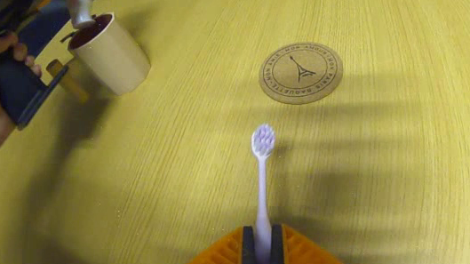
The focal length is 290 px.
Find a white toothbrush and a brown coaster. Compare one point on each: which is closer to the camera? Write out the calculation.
White toothbrush: at (263, 136), depth ~ 19.6 cm
Brown coaster: at (303, 69), depth ~ 31.3 cm
Comparison: 19.6 < 31.3
Closer: white toothbrush
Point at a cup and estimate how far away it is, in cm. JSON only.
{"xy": [105, 47], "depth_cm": 31.3}
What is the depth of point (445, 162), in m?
0.201
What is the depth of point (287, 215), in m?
0.221
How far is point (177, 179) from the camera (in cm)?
27.3
